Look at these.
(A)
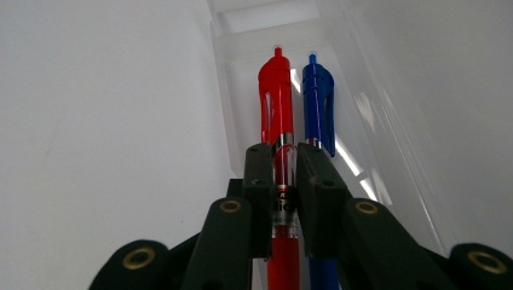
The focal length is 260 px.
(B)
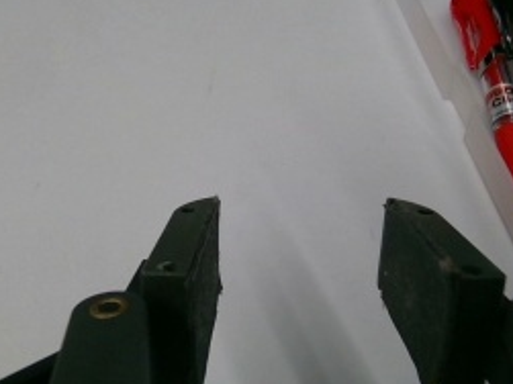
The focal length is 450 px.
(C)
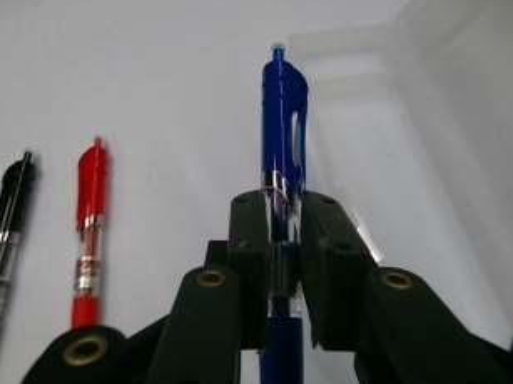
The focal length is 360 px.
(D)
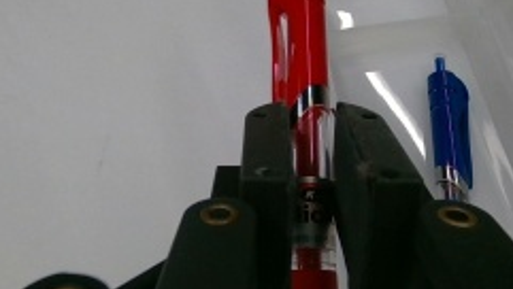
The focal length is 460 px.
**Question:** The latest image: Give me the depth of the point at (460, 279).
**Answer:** 5.4 cm

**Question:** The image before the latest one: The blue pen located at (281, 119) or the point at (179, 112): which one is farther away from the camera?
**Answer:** the point at (179, 112)

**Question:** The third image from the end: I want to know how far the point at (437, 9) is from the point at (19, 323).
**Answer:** 23.3 cm

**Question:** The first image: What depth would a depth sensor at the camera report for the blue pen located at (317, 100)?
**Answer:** 11.3 cm

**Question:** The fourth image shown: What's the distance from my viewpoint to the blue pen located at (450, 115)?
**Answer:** 18.6 cm

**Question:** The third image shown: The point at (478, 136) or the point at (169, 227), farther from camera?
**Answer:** the point at (478, 136)

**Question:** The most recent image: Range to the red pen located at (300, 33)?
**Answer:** 10.1 cm

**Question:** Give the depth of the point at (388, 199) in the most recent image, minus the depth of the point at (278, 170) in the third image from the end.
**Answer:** -11.7 cm

